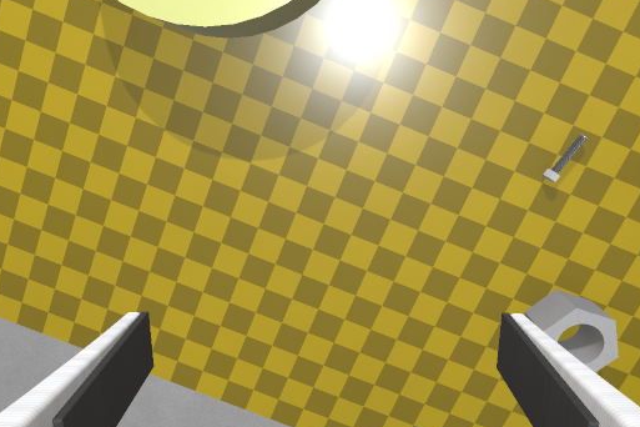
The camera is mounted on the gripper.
Which way is point [170, 232] from the fingertips, left or right, and how far, in cm? A rough figure will do.
6 cm left
Teleop here — fingers closer to point [1, 117] or the bolt at [564, 159]?
the bolt at [564, 159]
Which way is the nut at [586, 337] from the fingertips, left or right, and how far, in cm? A rough figure will do.
10 cm right
How far forward along the approach axis does point [170, 232] sit relative to the gripper's fingertips, in cm? A rough figure will do.
6 cm
what is distance of the nut at [586, 337] to the camera
(Unit: cm) A rough figure will do.
15 cm
